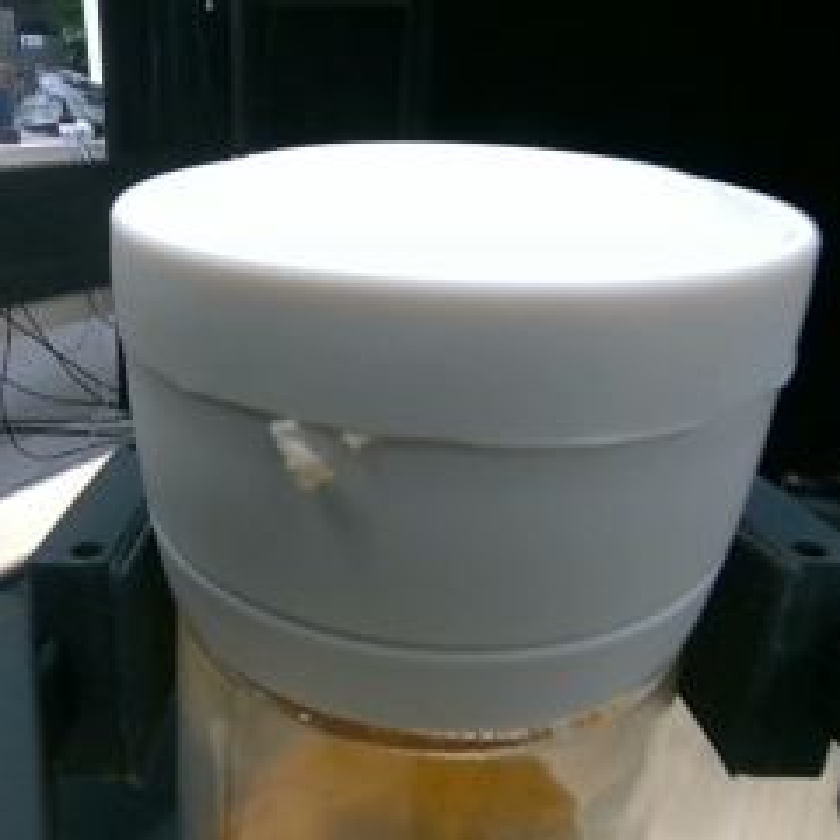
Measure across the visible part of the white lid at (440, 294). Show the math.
Physical size ≈ 4.9 cm
Edge pixels: (117, 294), (806, 294)
Size in pixels = 806 − 117 = 689 px
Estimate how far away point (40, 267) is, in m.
0.367
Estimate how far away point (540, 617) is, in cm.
5.3
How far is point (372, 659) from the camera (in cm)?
5.5
